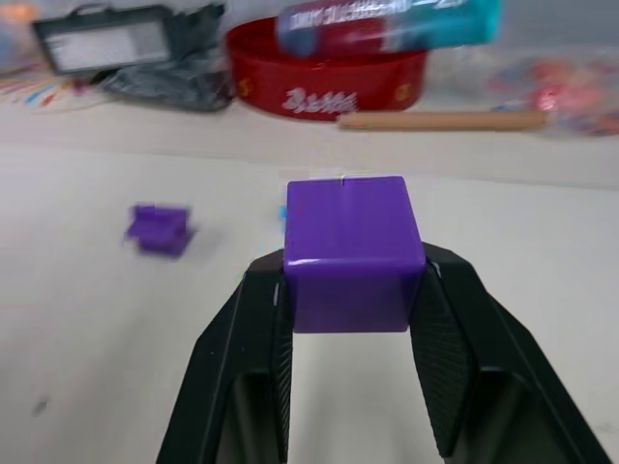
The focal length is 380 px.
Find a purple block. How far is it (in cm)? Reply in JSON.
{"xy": [351, 248], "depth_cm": 7.8}
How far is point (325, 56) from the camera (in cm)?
45.5
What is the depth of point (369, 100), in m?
0.418
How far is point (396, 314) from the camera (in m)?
0.087
